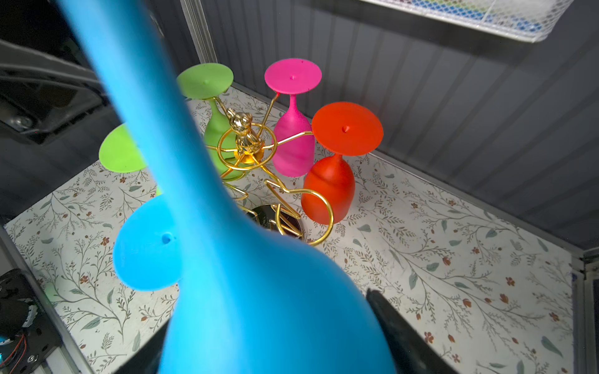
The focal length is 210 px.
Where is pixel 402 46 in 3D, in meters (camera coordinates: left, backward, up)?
(-0.233, -0.427, 0.259)

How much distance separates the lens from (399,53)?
0.438 m

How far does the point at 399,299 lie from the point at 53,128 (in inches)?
20.59

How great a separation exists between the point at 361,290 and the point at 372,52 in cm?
47.7

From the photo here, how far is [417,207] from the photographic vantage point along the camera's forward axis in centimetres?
51.2

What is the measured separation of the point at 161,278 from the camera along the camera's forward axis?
0.498 ft

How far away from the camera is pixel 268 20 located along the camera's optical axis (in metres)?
0.573

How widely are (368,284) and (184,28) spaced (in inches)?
35.33

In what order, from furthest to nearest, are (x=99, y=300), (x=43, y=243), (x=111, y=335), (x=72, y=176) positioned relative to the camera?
1. (x=72, y=176)
2. (x=43, y=243)
3. (x=99, y=300)
4. (x=111, y=335)

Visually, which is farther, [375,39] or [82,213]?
[82,213]

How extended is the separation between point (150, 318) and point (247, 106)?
23.71 inches

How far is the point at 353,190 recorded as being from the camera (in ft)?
1.010

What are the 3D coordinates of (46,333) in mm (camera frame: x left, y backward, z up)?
(445, -386, -261)

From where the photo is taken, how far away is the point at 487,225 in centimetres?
48.3

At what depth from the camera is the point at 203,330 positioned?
43 millimetres

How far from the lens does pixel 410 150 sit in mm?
572

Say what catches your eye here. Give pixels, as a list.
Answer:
- upright gold wire rack [243, 139]
